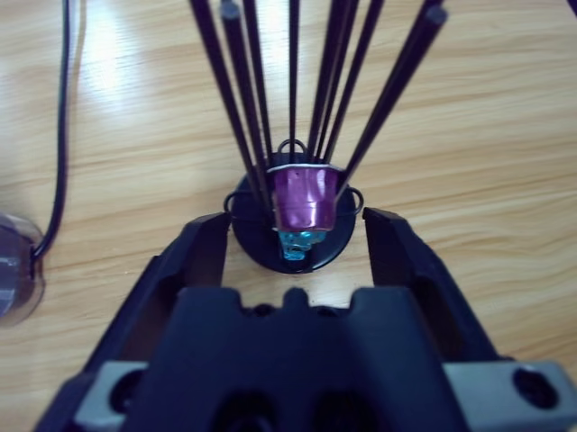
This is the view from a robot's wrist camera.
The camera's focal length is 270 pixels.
How much distance separates the camera from the purple capsule near (305,196)? Roughly is fine. Write numbers in words.
Answer:
one hundred four millimetres
How much distance separates the camera from the point at (155,160)? Roughly is fine. Write numbers in words.
Answer:
two hundred forty-nine millimetres
How much distance separates the camera from the point at (254,336)? Roughly is fine. Write numbers in words.
Answer:
fifty-four millimetres
How much distance separates the camera from the point at (315,189)? Roughly is fine. Write numbers in words.
Answer:
one hundred four millimetres
How much distance separates the camera from the point at (219,183)? Roughly is fine. Write numbers in words.
Answer:
two hundred forty-six millimetres
